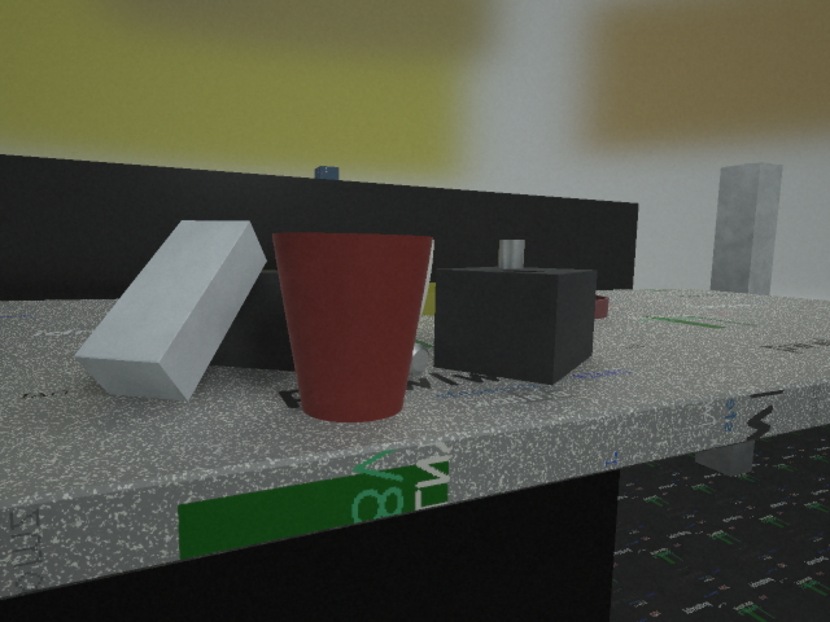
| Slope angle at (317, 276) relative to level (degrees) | 81 degrees |
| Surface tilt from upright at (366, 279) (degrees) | 9 degrees |
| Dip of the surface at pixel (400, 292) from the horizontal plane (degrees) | 81 degrees |
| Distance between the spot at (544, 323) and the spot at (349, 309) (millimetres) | 125 millimetres |
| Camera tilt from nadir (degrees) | 83 degrees |
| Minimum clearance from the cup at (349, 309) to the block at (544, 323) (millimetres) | 58 millimetres |
